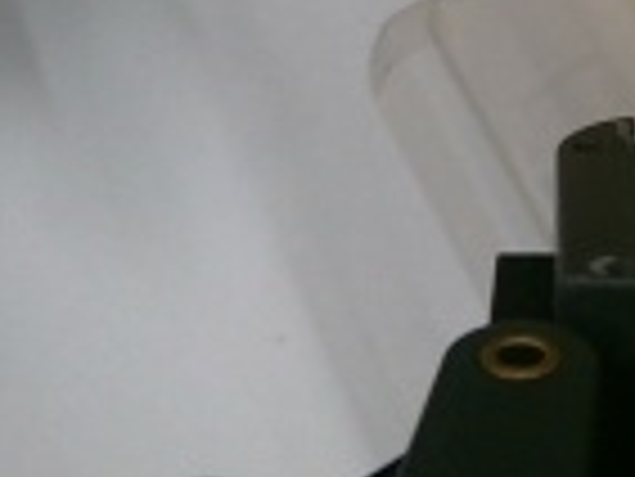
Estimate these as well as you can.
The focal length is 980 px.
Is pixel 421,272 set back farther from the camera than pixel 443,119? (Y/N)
Y
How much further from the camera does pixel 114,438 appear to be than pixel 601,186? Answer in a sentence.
From the viewpoint, pixel 114,438 is farther than pixel 601,186 by approximately 0.17 m.
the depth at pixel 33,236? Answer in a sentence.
In camera coordinates, pixel 33,236 has a depth of 0.28 m.
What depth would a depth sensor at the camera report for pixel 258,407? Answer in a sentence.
From the viewpoint of this photo, pixel 258,407 is 0.25 m away.
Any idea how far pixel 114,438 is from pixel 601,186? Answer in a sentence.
Taking depth into account, pixel 114,438 and pixel 601,186 are 0.19 m apart.
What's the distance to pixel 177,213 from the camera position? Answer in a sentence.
The camera is separated from pixel 177,213 by 0.27 m.
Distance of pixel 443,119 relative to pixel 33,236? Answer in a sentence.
The vector from pixel 33,236 to pixel 443,119 has a length of 0.16 m.
